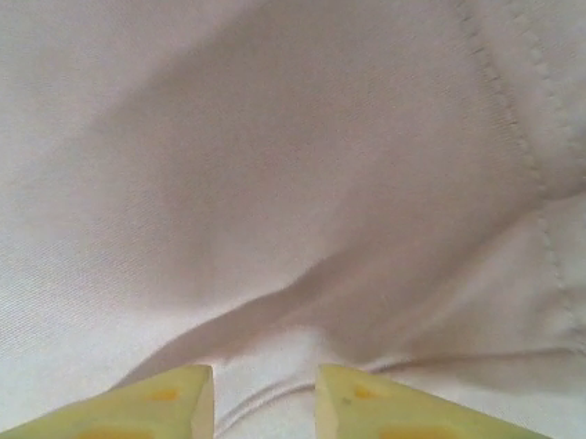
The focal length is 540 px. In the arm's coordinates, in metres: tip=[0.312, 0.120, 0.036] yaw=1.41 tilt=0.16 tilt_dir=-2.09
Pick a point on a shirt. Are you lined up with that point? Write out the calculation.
Shirt: pixel (231, 108)
Where the gripper would land: (279, 315)
Error right in the image ~ -0.009 m
Error up in the image ~ 0.044 m
Image right, in the arm's axes = (cos(yaw), sin(yaw)) = (cos(1.41), sin(1.41)) = (0.160, 0.987)
Image up, in the arm's axes = (-sin(yaw), cos(yaw)) = (-0.987, 0.160)
Move = error right * image right + error up * image up = -0.009 * (0.160, 0.987) + 0.044 * (-0.987, 0.160) = (-0.045, -0.002) m
Target = tip + move = (0.312, 0.120) + (-0.045, -0.002) = (0.267, 0.118) m
Distance to move = sqrt((-0.045)**2 + (-0.002)**2) = 0.045 m
Lined up (within 0.02 m)? 0.045 >= 0.02, so no
